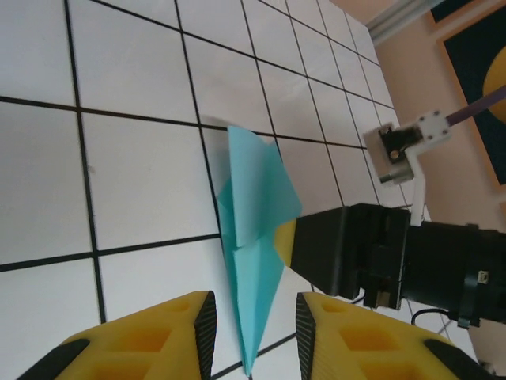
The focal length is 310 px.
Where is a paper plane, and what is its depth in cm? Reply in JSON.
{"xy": [251, 237], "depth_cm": 28.0}
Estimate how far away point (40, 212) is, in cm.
18.3
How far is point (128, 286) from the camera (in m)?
0.203
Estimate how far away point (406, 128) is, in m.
0.211
